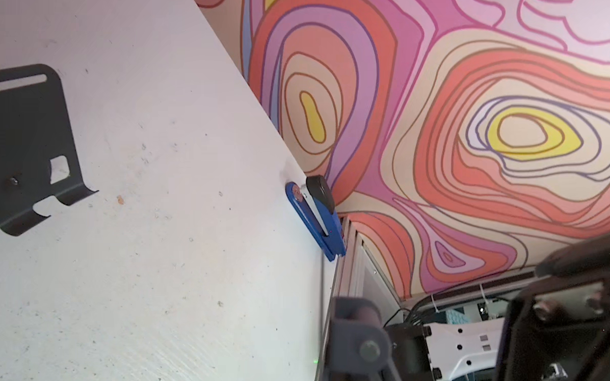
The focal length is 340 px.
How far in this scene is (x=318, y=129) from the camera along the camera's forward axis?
0.643m

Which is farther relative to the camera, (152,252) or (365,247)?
(365,247)

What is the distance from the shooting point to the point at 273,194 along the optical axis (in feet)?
1.703

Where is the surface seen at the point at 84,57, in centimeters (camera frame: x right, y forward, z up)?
(-20.1, 33.1, 11.3)

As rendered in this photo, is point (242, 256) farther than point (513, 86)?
No

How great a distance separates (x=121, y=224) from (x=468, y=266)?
27.17 inches

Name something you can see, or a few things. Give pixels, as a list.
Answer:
- hinge (358, 345)

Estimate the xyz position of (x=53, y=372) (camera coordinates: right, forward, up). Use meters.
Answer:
(-0.164, 0.222, -0.112)

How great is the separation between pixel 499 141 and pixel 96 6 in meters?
0.588

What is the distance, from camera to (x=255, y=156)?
1.678ft

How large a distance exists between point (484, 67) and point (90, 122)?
52.3 cm

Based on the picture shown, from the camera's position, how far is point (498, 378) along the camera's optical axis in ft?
0.368

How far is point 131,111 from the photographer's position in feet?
1.156

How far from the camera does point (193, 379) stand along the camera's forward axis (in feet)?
0.985

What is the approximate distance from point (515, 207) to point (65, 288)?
0.693 meters

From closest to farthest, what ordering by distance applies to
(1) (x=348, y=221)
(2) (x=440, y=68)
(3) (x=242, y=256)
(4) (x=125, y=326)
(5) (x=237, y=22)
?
(4) (x=125, y=326)
(3) (x=242, y=256)
(2) (x=440, y=68)
(5) (x=237, y=22)
(1) (x=348, y=221)

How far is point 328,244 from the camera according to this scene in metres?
0.587

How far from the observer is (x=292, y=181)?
0.583 metres
